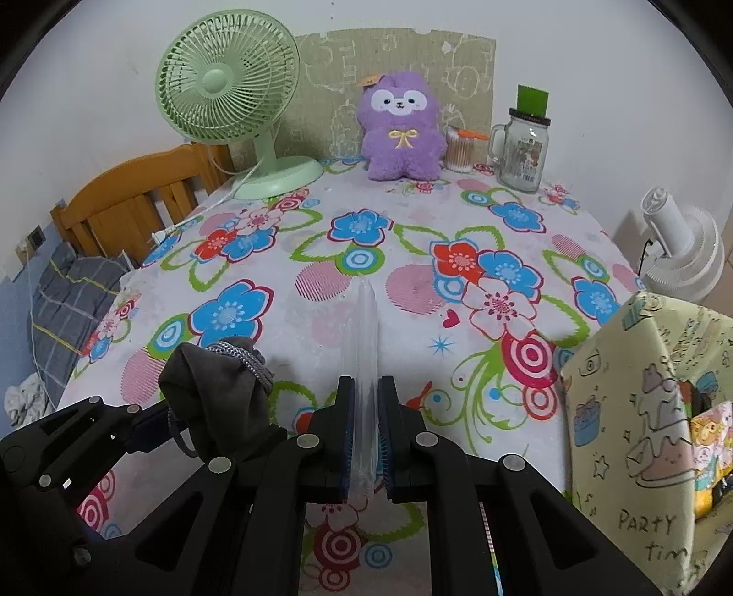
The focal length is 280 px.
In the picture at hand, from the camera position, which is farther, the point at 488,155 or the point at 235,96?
the point at 488,155

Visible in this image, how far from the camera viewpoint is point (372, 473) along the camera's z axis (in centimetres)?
12.2

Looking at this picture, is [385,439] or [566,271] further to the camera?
[566,271]

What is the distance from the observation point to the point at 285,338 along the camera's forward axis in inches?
8.53

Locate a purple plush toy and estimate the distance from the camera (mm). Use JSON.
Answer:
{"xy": [401, 130], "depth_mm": 365}

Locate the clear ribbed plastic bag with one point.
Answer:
[364,348]

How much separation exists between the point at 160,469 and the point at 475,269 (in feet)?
1.050

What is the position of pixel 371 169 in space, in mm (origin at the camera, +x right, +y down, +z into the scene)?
(11, -232, 412)

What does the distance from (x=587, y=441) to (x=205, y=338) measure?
0.969 ft

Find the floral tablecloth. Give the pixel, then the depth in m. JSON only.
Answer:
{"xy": [412, 284], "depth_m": 0.249}

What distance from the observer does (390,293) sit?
9.55 inches

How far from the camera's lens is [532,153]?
13.23 inches

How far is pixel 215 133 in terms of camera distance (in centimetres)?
29.6

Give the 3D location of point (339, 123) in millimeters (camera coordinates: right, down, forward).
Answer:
(-49, -378, 466)

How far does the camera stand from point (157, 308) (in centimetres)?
25.1

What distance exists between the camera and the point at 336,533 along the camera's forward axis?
0.122m

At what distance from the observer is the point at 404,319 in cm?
22.2

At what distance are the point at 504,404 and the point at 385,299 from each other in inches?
5.03

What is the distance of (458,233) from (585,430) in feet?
0.803

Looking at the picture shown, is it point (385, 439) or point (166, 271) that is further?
point (166, 271)
